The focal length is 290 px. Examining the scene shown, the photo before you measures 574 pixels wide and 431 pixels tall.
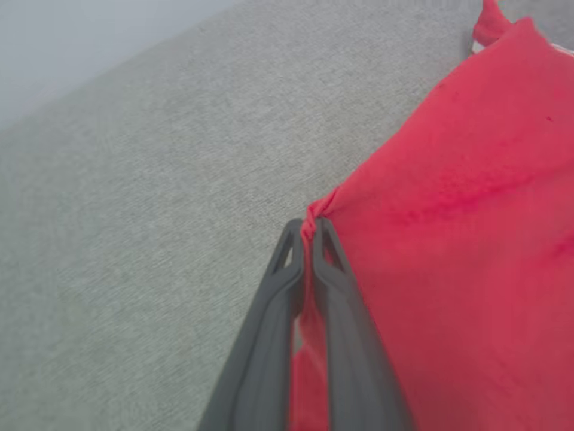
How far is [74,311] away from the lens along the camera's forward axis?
0.656ft

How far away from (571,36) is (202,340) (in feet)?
1.15

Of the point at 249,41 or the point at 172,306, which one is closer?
the point at 172,306

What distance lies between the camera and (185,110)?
243mm

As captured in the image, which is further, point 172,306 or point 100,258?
point 100,258

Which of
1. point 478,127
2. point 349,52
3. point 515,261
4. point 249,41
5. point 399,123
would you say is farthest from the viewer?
point 249,41

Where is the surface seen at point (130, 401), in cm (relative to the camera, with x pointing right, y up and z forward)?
(-8.8, -10.5, 17.4)

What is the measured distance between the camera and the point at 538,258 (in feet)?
0.49

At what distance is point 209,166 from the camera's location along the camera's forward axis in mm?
217

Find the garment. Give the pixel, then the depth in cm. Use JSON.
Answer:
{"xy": [510, 239], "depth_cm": 15.4}

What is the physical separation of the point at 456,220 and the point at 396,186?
4.1 centimetres

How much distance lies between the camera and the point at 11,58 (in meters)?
0.38

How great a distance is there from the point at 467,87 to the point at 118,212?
0.25 m

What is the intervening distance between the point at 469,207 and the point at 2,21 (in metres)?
0.52

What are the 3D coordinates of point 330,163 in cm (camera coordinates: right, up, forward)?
(2.9, 3.5, 19.7)

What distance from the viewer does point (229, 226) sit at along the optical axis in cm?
19.6

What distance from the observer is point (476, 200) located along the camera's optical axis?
0.16 m

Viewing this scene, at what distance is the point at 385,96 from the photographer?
20.7cm
